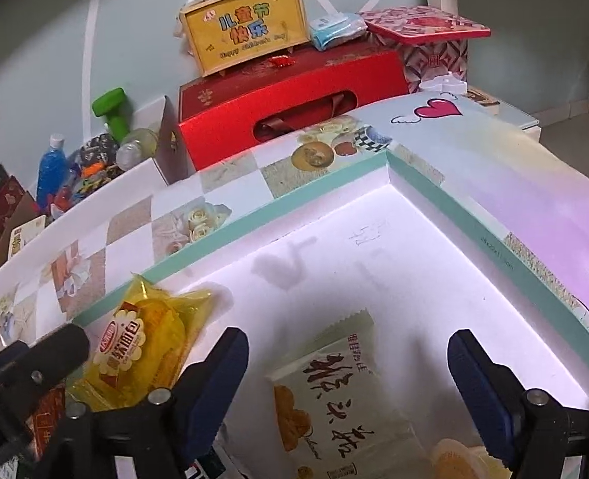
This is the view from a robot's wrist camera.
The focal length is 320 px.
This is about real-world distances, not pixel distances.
Operator: So how far is pixel [112, 377] from pixel [236, 133]? Roughly is fine. Reply in plain English.
Robot: Straight line: 336 millimeters.
Operator: So how far is pixel [409, 393] from pixel [582, 214]? Roughly is fine. Reply in plain English.
Robot: Straight line: 186 millimeters.
Operator: So how far is pixel [366, 186] from pixel [215, 134]? Roughly is fine. Reply in plain English.
Robot: Straight line: 247 millimeters.
